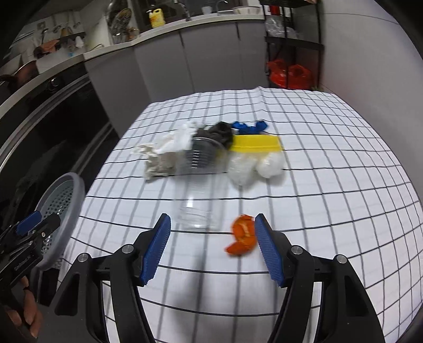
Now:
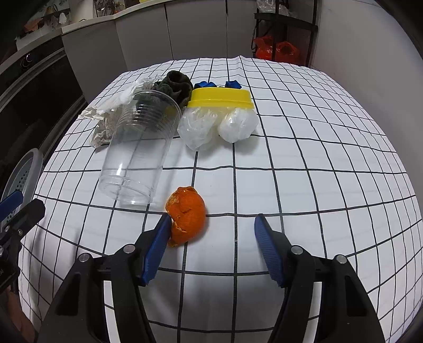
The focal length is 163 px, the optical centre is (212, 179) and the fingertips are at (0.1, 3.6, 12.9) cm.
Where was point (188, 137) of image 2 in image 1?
[236, 176]
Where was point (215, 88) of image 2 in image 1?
[254, 136]
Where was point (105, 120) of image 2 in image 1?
[159, 157]
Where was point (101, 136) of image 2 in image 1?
[154, 170]
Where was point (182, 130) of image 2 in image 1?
[231, 171]
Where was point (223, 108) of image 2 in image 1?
[261, 153]
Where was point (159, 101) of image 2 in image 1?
[211, 147]
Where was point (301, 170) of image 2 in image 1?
[318, 194]
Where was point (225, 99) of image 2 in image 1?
[262, 146]
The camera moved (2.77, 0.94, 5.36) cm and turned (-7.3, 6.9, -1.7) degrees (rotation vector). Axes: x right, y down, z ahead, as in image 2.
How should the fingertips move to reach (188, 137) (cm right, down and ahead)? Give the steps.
Match in image 1: (236, 176)
Lens distortion: small
Corrected for the turn = (236, 176) rotated by (7.3, -6.9, 1.7) degrees = (217, 156)
Parallax in x = 217 − 188 = 29 px
Pixels from centre = 217 − 212 = 5 px
Depth = (focal length × move right − pixels from centre × move ahead) ÷ parallax = (163 × 2.77 − 5 × 5.36) ÷ 29 = (451.51 − 26.8) ÷ 29 = 424.71 ÷ 29 = 14.6 cm
Right of the camera ≈ -2.2 cm
Down from the camera ≈ -4.0 cm
Offset = (right, down, depth) − fingertips = (-2.2, -4.0, 14.6) − (0.1, 3.6, 12.9) = (-2.3, -7.6, 1.7) cm
Between the fingers? no
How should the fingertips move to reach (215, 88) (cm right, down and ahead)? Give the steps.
Match in image 1: (254, 136)
Lens distortion: too large to triangulate
Estimated depth ≈ 13.7 cm
Right of the camera ≈ 0.3 cm
Down from the camera ≈ -8.7 cm
Offset = (right, down, depth) − fingertips = (0.3, -8.7, 13.7) − (0.1, 3.6, 12.9) = (0.2, -12.3, 0.8) cm
Between the fingers? no
